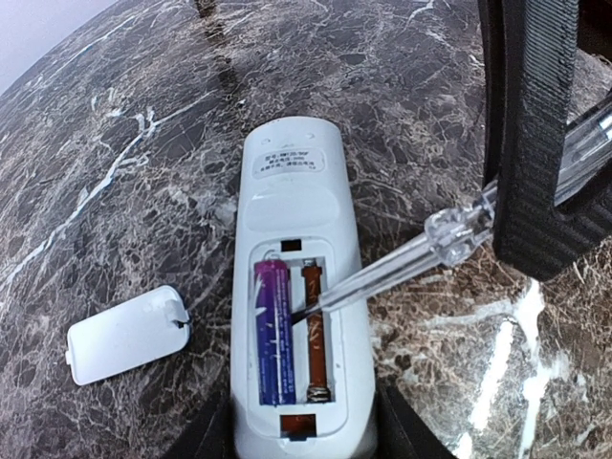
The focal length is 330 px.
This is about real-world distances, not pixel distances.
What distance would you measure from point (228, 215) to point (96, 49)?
0.317m

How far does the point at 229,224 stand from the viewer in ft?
0.455

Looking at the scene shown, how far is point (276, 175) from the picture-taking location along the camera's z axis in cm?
12.1

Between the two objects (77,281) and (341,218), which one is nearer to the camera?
(341,218)

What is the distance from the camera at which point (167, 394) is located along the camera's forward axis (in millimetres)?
105

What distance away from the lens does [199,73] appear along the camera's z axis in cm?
20.8

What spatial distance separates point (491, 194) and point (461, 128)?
4.33 inches

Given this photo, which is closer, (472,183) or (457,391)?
(457,391)

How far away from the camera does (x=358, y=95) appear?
0.173 metres

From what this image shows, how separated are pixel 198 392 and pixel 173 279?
0.156 ft

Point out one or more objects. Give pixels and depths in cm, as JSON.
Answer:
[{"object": "white remote control", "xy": [287, 191], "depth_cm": 11.7}]

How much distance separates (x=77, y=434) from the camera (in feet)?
0.317

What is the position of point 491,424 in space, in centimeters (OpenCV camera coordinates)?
(6.6, 6.6, 8.5)

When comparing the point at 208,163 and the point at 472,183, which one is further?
the point at 208,163

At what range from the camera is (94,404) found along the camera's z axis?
0.340 ft

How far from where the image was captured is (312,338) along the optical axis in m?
0.092

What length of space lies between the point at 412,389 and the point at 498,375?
33 millimetres

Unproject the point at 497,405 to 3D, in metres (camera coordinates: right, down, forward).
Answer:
(0.069, 0.061, 0.088)
